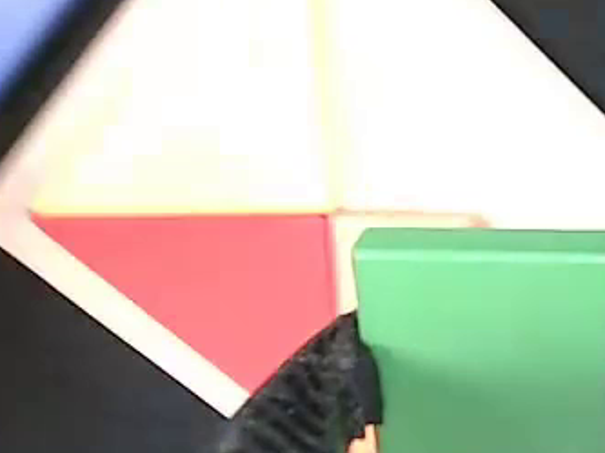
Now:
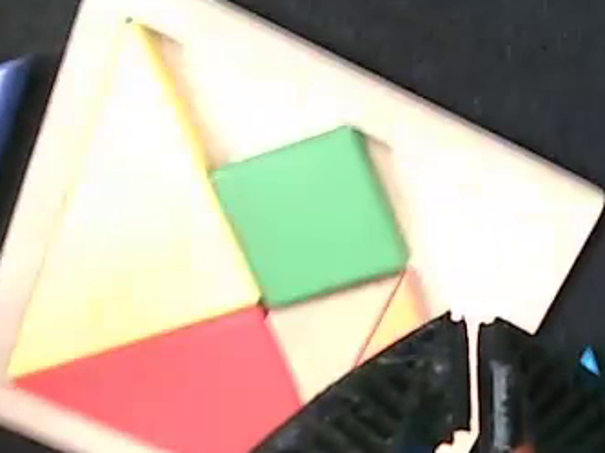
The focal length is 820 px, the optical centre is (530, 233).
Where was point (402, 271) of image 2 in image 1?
[471, 215]
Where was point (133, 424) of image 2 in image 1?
[146, 298]
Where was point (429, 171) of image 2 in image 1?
[536, 132]
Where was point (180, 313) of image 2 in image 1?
[240, 199]
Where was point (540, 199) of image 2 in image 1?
out of view
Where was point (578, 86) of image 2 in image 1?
out of view
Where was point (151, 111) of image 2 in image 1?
out of view
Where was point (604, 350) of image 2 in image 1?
out of view
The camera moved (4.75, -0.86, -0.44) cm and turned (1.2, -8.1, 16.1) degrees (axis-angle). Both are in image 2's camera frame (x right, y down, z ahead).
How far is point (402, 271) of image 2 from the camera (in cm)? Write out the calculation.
In image 1: (471, 215)
Lens distortion: small
Corrected for the turn = (471, 215) rotated by (-1.2, 8.1, -16.1) degrees = (585, 233)
Parallax in x = 585 - 402 = 183 px
Pixels from centre = 585 - 530 = 55 px
Depth = (focal length * move right - pixels from centre * move ahead) / parallax = (820 * 4.75 - 55 * (-0.44)) / 183 = (3895 - (-24.2)) / 183 = 3919.2 / 183 = 21.4 cm
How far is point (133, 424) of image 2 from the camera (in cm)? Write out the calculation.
In image 1: (146, 298)
Lens distortion: small
Corrected for the turn = (146, 298) rotated by (-1.2, 8.1, -16.1) degrees = (310, 395)
Parallax in x = 310 - 133 = 177 px
Pixels from centre = 310 - 530 = -220 px
Depth = (focal length * move right - pixels from centre * move ahead) / parallax = (820 * 4.75 - (-220) * (-0.44)) / 177 = (3895 - 96.8) / 177 = 3798.2 / 177 = 21.5 cm
